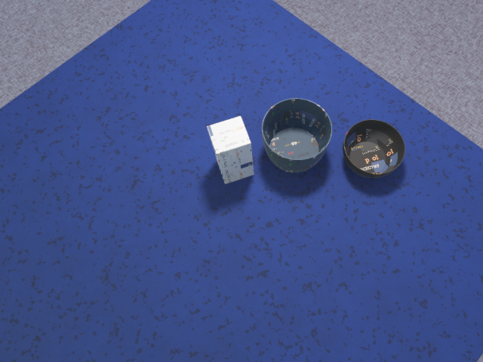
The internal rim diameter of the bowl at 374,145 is 4.2 in.
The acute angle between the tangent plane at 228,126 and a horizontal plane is 0°.
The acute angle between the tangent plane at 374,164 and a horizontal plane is 0°.
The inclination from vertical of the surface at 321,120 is 4°.
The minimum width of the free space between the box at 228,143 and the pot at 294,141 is 1.1 in.
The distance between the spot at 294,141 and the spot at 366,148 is 5.4 in.
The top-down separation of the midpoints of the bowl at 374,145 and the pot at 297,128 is 5.5 in.
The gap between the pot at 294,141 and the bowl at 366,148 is 1.1 in.
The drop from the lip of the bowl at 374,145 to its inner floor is 1.9 in.
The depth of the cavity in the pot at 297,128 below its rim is 3.2 in.
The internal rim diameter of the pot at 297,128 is 4.6 in.
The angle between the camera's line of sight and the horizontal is 68°.
